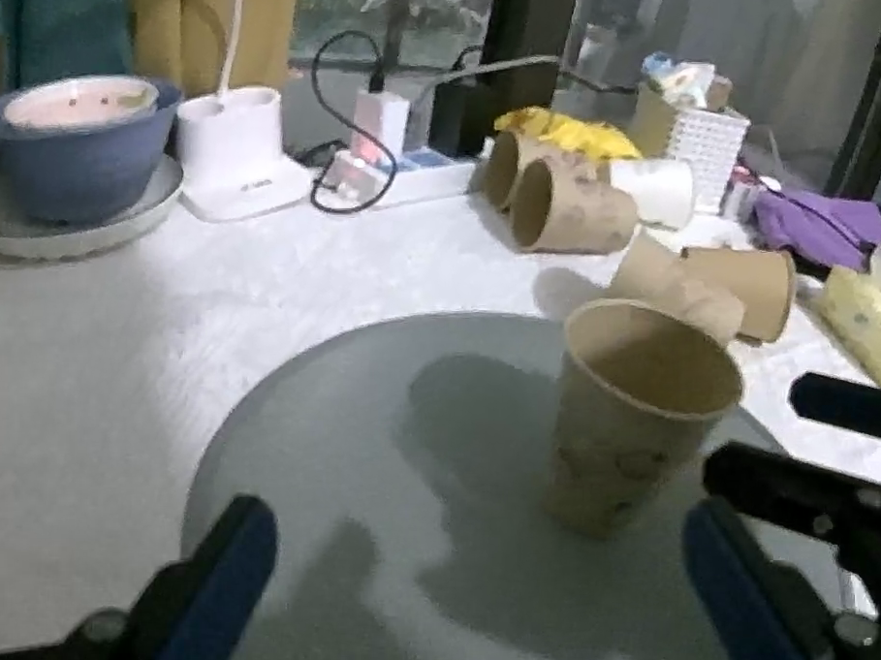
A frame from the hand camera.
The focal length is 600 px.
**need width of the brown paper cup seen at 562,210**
About 62 millimetres

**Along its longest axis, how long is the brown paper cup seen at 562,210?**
About 101 millimetres

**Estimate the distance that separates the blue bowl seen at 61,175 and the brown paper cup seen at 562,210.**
About 350 millimetres

